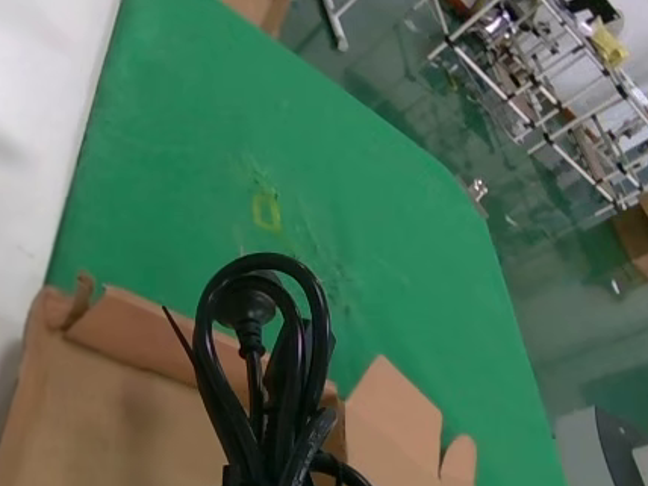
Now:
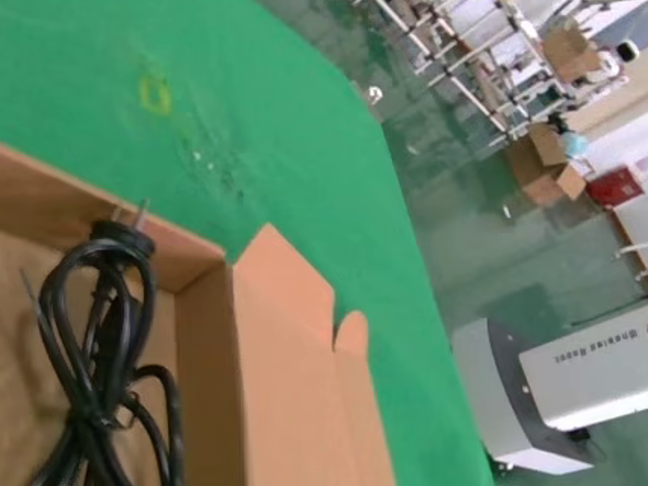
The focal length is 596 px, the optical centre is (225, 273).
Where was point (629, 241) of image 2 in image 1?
out of view
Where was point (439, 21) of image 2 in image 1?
[540, 89]
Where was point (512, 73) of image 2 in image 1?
[620, 139]
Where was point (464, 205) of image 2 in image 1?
[566, 278]
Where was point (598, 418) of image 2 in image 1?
out of view
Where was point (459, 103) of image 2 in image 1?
[561, 170]
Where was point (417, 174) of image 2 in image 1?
[513, 241]
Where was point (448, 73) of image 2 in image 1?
[550, 141]
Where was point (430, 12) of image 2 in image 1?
[530, 80]
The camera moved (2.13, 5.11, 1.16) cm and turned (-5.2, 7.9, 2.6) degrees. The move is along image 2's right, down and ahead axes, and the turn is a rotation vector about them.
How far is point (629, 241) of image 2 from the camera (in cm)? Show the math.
Same point in image 1: out of view, so can't triangulate
Depth by eye ≈ 594.9 cm
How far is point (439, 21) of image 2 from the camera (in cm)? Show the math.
Same point in image 1: (540, 89)
Lens distortion: small
With the camera's turn undone = (540, 89) rotated by (5.2, -7.9, -2.6) degrees = (440, 29)
Disparity in y = 29 − 21 = 8 px, too small to triangulate
Depth by eye ≈ 450.6 cm
